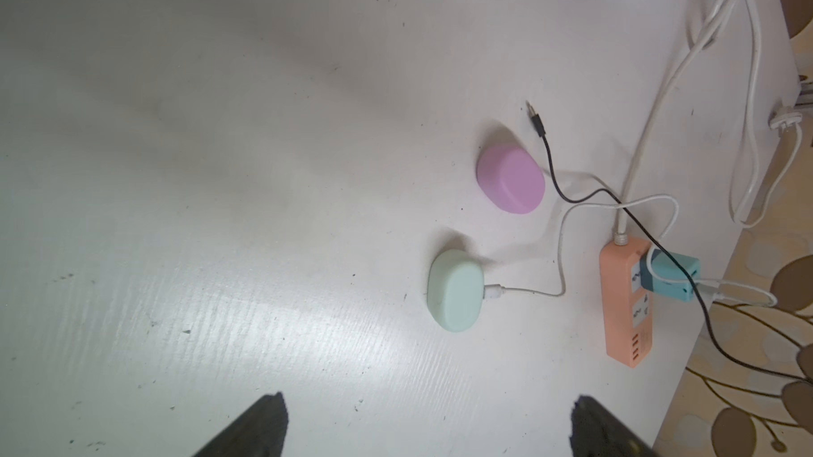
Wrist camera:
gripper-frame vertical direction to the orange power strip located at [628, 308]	down
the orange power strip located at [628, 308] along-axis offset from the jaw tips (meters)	0.21
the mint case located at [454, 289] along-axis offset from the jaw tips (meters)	0.13
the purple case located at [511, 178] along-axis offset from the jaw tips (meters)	0.15
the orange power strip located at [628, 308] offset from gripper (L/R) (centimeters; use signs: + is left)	-23
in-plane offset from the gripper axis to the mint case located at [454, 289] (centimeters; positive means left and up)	-2, -5
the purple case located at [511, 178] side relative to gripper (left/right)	right
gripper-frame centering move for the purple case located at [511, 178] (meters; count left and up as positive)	-0.06, 0.03
